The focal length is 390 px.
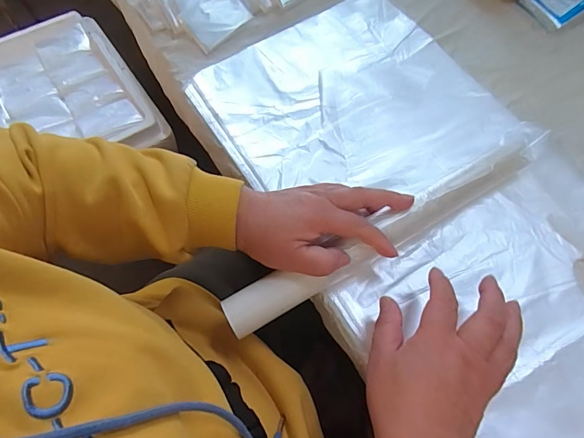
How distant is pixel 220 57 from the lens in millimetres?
522

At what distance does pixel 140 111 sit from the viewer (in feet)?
1.885

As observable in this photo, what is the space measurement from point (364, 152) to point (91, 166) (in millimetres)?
286

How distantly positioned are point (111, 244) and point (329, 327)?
0.237m

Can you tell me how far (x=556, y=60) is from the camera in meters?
0.500

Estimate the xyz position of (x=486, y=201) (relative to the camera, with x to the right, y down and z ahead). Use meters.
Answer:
(0.211, -0.018, 0.424)

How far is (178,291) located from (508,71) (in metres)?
0.482

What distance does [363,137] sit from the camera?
46.3 centimetres

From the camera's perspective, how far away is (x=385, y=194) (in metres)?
0.379

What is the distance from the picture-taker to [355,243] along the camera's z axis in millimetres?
372

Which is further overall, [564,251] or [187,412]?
[564,251]

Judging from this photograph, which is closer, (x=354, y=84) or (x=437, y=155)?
(x=437, y=155)

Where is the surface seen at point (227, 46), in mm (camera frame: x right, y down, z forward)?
(-87, -234, 528)

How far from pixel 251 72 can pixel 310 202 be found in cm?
24.3

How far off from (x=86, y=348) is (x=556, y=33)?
636 mm

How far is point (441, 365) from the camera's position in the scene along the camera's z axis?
28.6 centimetres

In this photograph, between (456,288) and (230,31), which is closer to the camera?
(456,288)

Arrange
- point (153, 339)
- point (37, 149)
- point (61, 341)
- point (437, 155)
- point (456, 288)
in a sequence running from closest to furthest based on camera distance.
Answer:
point (61, 341) < point (153, 339) < point (37, 149) < point (456, 288) < point (437, 155)

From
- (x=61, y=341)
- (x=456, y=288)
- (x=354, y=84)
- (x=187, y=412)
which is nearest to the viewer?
(x=61, y=341)

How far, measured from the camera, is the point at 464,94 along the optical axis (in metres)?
0.482

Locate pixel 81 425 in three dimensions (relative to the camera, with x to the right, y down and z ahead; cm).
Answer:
(-10.1, 9.9, 18.7)

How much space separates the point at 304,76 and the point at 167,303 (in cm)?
32.1

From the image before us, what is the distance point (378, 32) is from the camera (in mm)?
530
